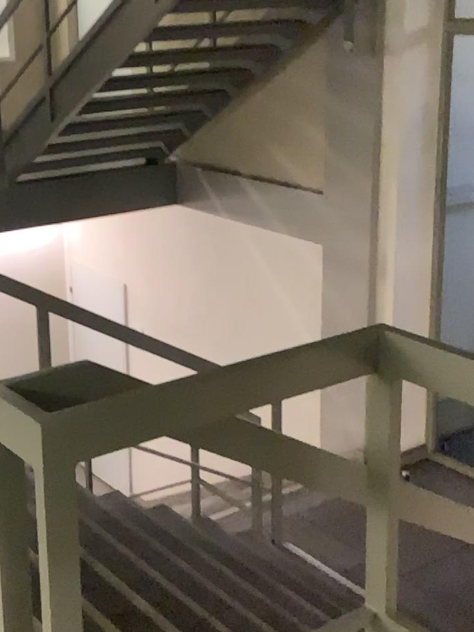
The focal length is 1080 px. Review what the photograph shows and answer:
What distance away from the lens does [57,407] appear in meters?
1.72

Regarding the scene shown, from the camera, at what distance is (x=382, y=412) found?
1997mm

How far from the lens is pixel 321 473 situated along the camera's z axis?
2.11 m

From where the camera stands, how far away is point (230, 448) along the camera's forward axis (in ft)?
5.96

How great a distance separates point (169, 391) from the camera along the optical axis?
1.74 meters

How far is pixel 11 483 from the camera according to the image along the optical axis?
175 centimetres

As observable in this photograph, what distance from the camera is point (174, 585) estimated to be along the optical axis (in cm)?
398
